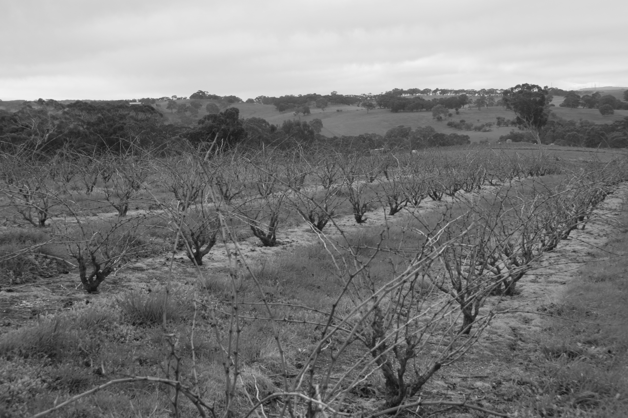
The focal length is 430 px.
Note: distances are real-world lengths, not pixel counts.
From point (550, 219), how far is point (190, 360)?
4.62m

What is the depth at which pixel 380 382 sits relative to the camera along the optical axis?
10.8 feet

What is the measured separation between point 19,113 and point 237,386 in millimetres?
24472

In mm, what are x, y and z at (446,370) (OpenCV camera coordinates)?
(1105, 1347, 3555)

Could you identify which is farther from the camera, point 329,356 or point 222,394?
point 329,356

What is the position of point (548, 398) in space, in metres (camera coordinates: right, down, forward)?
(1.62, 1.31, 2.95)

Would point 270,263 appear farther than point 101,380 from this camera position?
Yes

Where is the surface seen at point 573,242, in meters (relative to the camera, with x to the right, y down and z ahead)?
(4.74, 0.62, 7.80)

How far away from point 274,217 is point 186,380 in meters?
4.72

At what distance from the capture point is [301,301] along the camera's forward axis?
490 cm

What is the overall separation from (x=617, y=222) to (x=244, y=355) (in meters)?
6.82

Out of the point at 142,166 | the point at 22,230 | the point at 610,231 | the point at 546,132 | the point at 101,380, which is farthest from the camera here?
the point at 546,132

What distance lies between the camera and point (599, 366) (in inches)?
131

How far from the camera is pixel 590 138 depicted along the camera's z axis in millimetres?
36312

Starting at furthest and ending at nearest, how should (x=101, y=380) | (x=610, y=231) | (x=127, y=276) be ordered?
(x=610, y=231)
(x=127, y=276)
(x=101, y=380)

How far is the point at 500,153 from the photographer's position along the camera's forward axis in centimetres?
1645

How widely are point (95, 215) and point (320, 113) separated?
6265 centimetres

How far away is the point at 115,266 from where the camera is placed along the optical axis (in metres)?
5.09

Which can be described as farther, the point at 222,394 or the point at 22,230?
the point at 22,230

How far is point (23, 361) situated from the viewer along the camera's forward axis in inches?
114

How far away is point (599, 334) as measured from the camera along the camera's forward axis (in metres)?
3.87

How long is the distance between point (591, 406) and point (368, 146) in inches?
628

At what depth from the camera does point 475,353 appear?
3.86m
